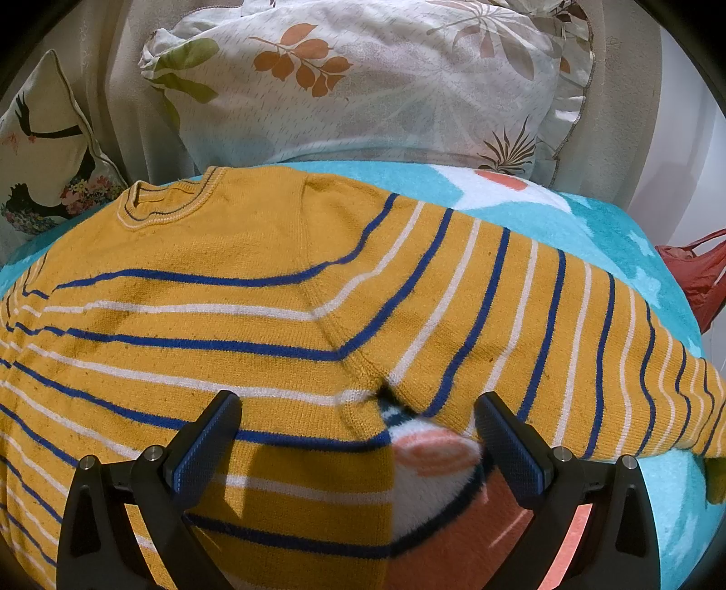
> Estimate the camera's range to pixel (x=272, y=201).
That's 18.0 centimeters.
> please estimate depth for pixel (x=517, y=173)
Roughly 28.0 centimeters.
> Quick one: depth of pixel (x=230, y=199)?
Estimated at 19.2 centimeters.
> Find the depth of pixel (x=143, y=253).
Depth: 13.1 centimeters.
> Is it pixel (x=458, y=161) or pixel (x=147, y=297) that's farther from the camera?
The farther one is pixel (x=458, y=161).
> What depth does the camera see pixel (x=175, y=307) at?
Pixel (x=175, y=307) sits about 12.8 centimeters away.
